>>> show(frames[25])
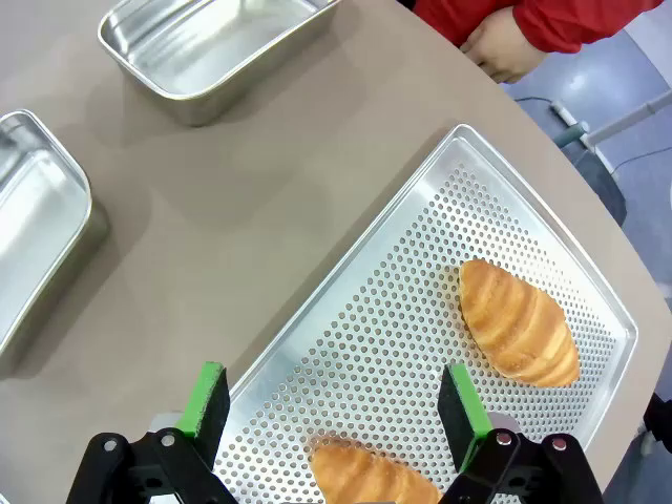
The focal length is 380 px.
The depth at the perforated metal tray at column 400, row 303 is 27.7 centimeters.
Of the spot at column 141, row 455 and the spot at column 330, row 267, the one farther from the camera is the spot at column 330, row 267.
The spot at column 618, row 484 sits 132.0 centimeters from the camera.
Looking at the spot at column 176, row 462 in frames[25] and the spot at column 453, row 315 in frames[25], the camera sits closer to the spot at column 176, row 462 in frames[25].
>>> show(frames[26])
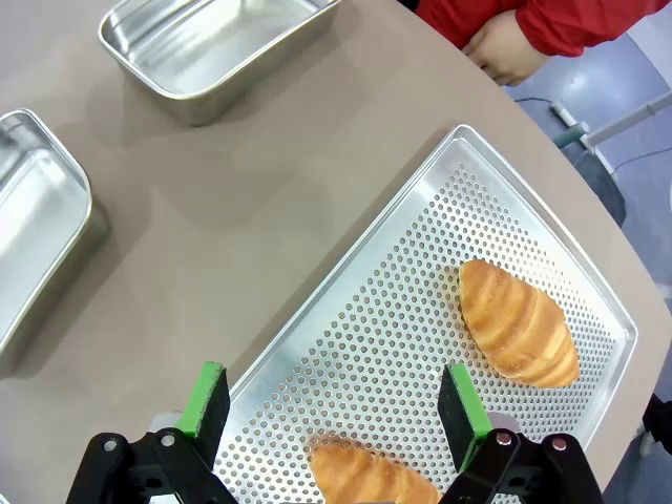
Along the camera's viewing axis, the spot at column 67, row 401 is 21.6 centimeters out.
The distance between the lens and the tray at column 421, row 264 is 28.6 centimeters.
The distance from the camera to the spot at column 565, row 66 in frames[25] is 161.9 centimeters.
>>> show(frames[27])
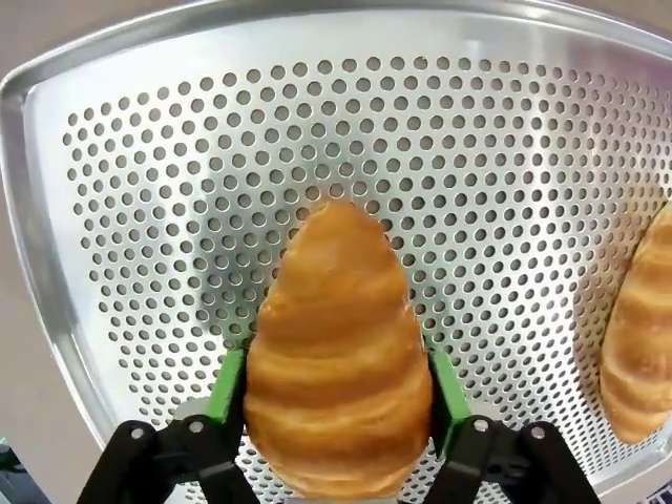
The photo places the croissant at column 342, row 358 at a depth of 10.2 centimeters.
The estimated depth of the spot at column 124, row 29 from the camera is 9.8 centimeters.
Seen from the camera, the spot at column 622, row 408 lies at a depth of 14.4 centimeters.
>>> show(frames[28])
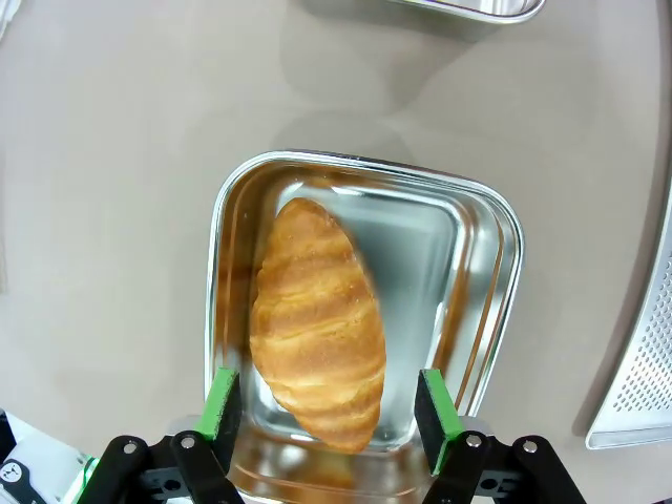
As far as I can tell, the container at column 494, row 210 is 14.8 centimeters from the camera.
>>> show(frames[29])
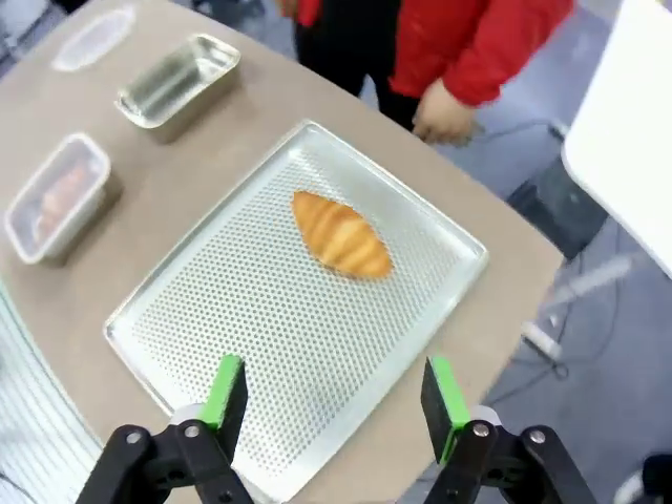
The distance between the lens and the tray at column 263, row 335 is 43.3 centimeters.
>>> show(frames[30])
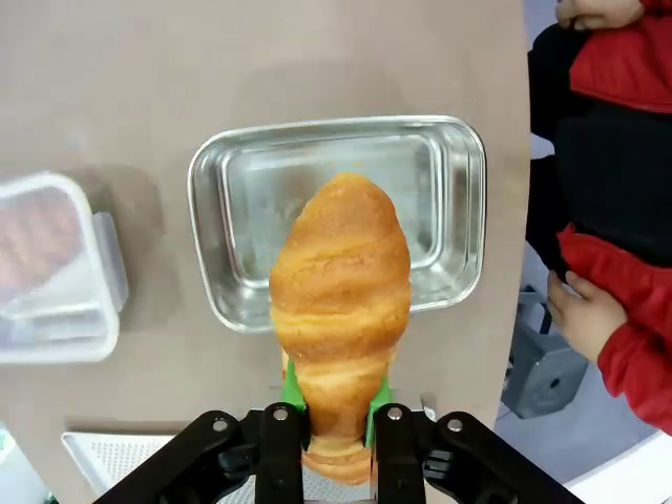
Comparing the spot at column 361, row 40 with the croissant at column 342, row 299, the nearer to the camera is the croissant at column 342, row 299.
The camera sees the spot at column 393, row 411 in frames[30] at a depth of 10.3 centimeters.
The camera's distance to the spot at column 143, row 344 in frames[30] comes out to 29.7 centimeters.
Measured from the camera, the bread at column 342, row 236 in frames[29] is 42.1 centimeters away.
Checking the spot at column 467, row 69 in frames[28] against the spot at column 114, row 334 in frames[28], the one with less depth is the spot at column 467, row 69 in frames[28].
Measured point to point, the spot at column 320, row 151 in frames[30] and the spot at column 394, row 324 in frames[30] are 18.1 centimeters apart.
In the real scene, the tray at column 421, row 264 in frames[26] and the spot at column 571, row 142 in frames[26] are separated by 158.7 centimeters, point to point.
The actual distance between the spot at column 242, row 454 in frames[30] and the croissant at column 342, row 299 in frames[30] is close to 5.2 centimeters.
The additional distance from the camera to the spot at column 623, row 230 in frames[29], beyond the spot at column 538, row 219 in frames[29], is 37.8 centimeters.
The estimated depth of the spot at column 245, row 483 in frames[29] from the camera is 37.5 centimeters.
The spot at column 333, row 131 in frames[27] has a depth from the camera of 12.3 centimeters.
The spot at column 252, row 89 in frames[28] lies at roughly 18.3 centimeters from the camera.
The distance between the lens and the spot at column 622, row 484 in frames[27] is 20.5 centimeters.
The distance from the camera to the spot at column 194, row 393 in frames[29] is 40.9 centimeters.
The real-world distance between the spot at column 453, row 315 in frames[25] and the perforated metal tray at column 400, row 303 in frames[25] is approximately 4.5 centimeters.
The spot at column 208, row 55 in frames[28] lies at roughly 17.8 centimeters from the camera.
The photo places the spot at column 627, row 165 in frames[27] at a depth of 13.1 centimeters.
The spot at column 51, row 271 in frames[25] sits 17.9 centimeters from the camera.
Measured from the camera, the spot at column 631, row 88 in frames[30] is 26.1 centimeters away.
